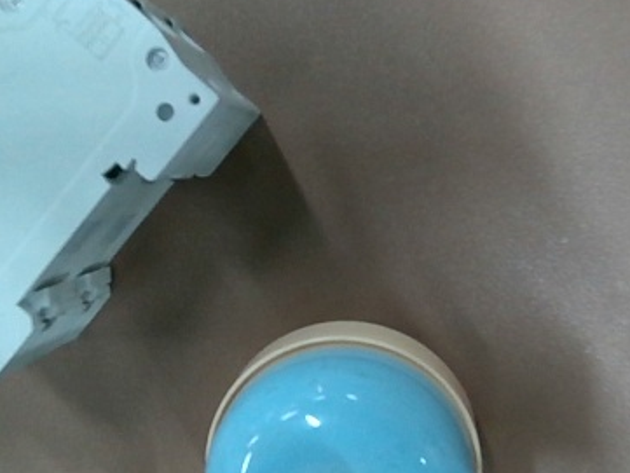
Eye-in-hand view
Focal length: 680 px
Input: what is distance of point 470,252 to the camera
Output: 0.154 metres.
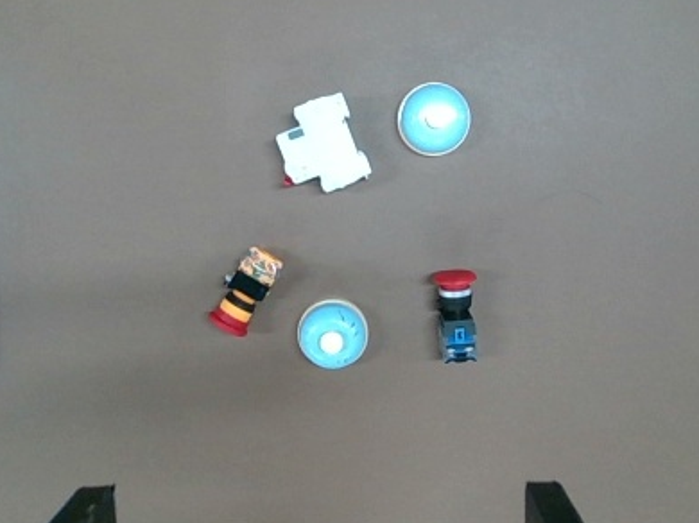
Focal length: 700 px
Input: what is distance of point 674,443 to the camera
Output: 0.653 metres.
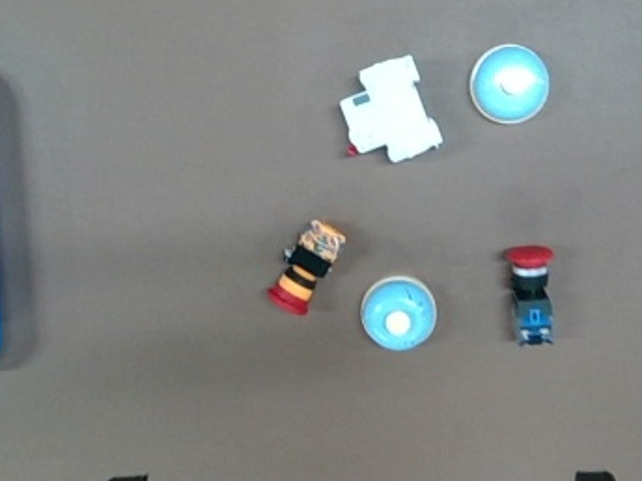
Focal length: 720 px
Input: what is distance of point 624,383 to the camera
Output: 0.608 metres.
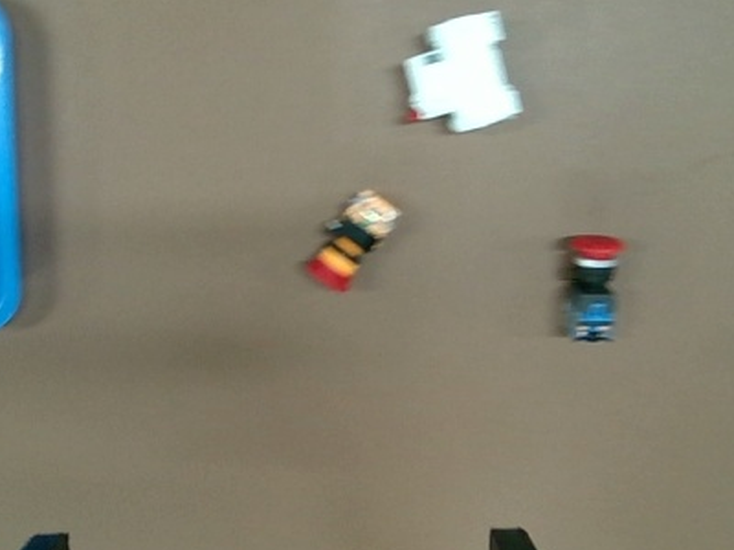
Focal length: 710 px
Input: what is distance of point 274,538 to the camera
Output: 0.626 metres.
